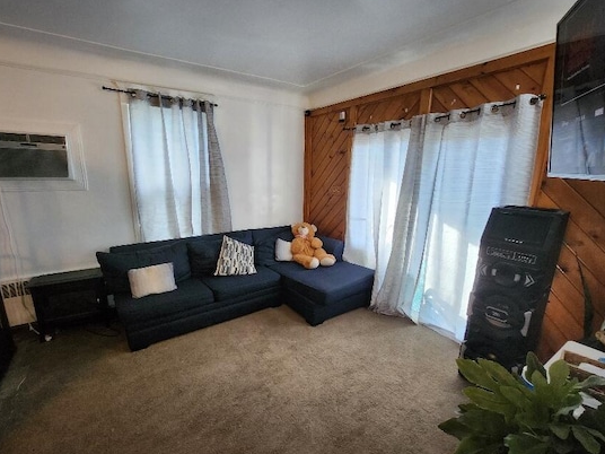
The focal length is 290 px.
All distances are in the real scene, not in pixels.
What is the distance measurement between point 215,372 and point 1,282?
2213mm

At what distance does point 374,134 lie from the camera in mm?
3366

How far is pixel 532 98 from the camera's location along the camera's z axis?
2.19m

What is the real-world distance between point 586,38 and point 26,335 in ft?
14.8

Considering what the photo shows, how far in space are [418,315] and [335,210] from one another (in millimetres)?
1727

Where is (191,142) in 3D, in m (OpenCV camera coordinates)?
(-1.29, -0.96, 3.28)

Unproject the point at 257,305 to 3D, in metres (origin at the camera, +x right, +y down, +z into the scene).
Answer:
(-0.51, 0.89, 3.13)

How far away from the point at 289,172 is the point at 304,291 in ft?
6.41

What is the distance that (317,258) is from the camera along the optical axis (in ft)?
11.8

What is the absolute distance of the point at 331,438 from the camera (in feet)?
5.44

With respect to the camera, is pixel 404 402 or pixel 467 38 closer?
pixel 404 402

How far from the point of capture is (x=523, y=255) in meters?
1.90

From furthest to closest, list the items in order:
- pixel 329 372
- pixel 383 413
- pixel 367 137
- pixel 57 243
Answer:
pixel 367 137, pixel 57 243, pixel 329 372, pixel 383 413

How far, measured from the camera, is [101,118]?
2.80 metres

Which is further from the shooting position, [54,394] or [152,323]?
[152,323]

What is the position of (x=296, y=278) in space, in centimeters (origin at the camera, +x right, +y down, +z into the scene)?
(-8, 58, 313)

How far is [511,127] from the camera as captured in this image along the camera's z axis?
232cm

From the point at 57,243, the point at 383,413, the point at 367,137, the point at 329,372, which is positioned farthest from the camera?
the point at 367,137

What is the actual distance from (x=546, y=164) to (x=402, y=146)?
1244mm

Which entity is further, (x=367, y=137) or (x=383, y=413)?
(x=367, y=137)

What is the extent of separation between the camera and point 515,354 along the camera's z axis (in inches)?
76.8

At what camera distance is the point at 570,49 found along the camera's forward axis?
1.61 meters

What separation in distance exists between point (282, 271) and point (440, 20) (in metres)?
2.63
